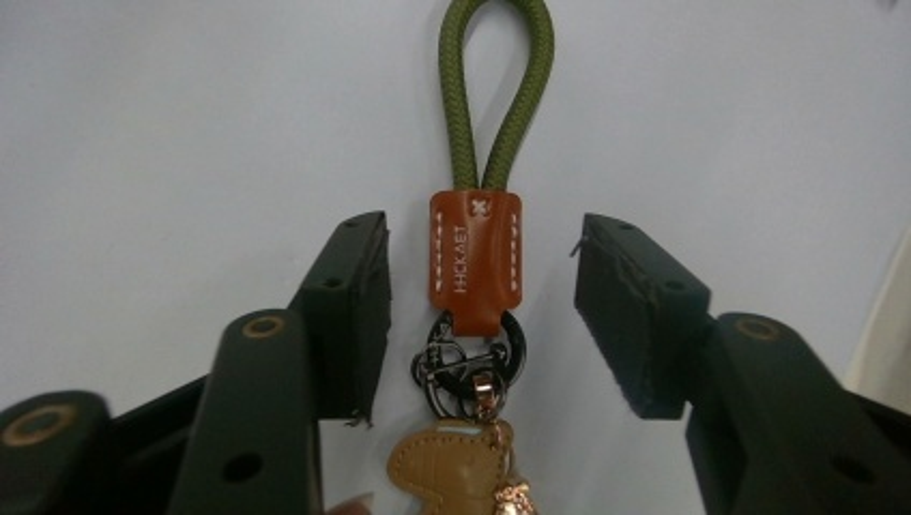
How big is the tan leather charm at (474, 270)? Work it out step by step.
Physical span: about 4.0 cm
Opposite edges: (474, 189), (474, 335)
Span in the image = 335 - 189 = 146 px
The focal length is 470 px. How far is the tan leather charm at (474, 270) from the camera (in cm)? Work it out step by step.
Depth = focal length * physical span / span in the image = 470 * 4.0 / 146 = 12.9 cm
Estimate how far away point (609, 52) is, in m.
0.147
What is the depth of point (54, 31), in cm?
12.1
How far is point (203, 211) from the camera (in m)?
0.126
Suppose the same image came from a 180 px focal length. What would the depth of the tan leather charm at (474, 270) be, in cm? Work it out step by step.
Depth = focal length * physical span / span in the image = 180 * 4.0 / 146 = 4.9 cm
